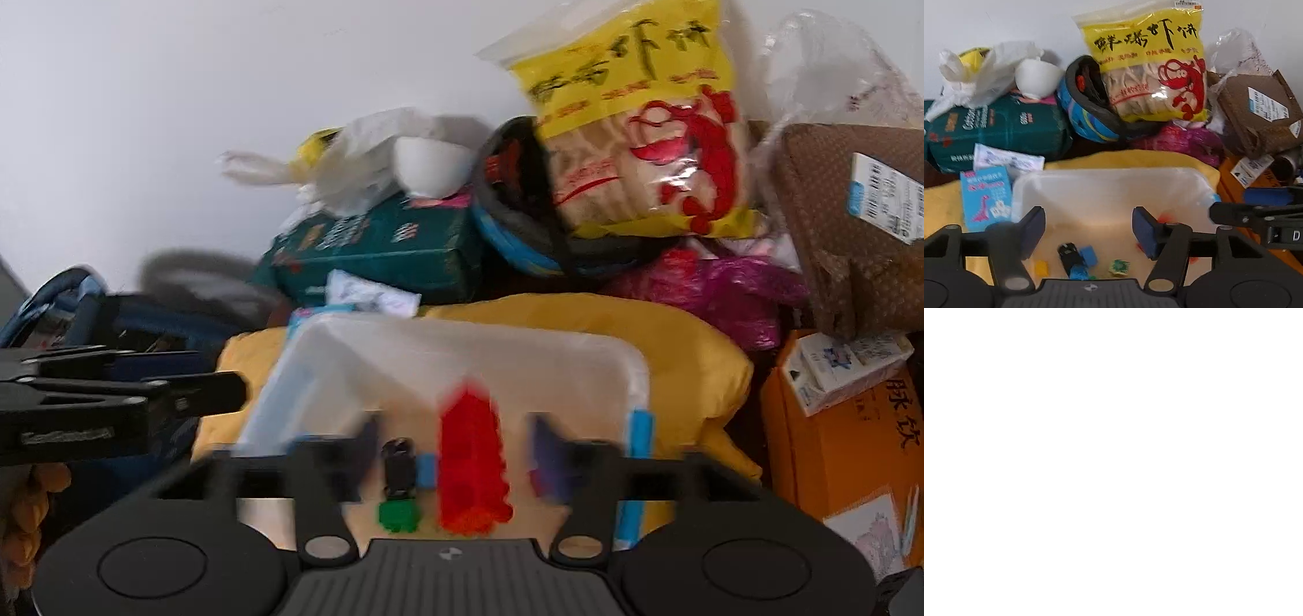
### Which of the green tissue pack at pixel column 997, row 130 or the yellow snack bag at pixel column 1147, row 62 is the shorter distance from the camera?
The green tissue pack.

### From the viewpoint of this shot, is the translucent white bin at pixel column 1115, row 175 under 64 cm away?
Yes.

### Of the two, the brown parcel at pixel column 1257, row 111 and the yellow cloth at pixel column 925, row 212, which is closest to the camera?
The yellow cloth.

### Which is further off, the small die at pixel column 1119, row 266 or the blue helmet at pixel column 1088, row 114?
The blue helmet.

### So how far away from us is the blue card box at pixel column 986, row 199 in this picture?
32.0 cm.

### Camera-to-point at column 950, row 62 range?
22.2 cm.

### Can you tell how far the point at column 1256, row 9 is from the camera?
51.1 cm.

